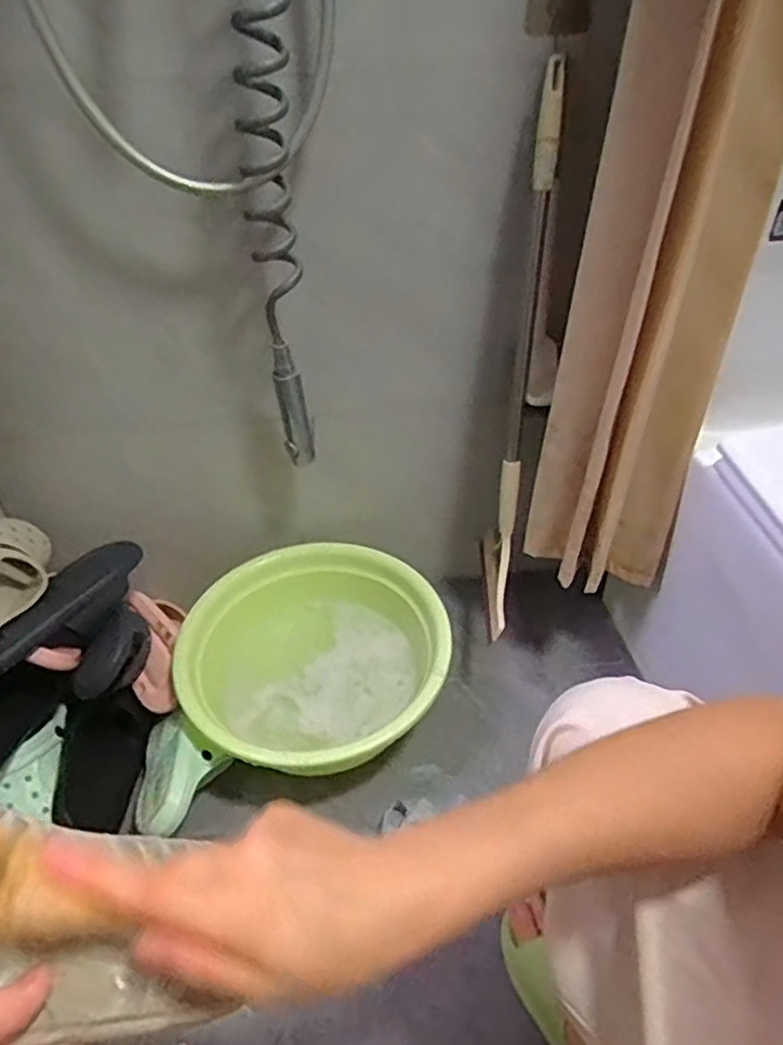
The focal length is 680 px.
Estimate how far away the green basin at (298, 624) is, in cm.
91.8
